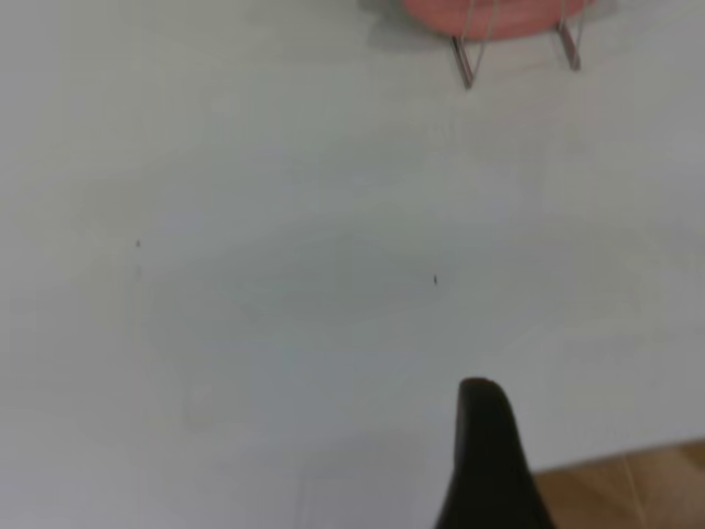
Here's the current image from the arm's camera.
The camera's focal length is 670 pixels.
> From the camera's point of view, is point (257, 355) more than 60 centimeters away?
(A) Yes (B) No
B
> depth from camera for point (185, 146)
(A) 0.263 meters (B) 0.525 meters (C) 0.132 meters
B
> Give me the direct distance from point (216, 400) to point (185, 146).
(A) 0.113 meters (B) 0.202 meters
B
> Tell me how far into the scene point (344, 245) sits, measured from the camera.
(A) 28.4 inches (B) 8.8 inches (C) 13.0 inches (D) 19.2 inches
D
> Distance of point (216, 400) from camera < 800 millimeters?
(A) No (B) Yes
B
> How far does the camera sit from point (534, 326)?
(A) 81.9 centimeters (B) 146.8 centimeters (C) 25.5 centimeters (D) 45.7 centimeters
D
